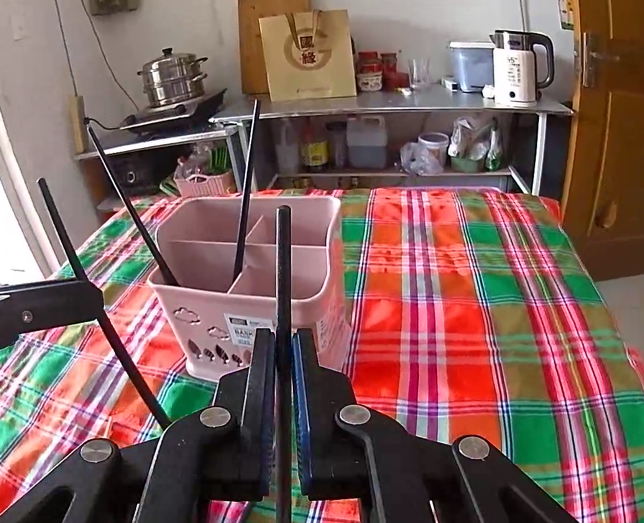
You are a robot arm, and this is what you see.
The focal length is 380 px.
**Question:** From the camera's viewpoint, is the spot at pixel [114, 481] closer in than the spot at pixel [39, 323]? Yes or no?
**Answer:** Yes

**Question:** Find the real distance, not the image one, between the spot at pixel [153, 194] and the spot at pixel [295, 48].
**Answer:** The segment joining the spot at pixel [153, 194] and the spot at pixel [295, 48] has a length of 79.7 cm.

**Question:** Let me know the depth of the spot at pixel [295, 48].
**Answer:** The range from the camera to the spot at pixel [295, 48] is 118.2 cm.

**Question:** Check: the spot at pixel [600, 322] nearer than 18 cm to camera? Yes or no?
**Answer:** No

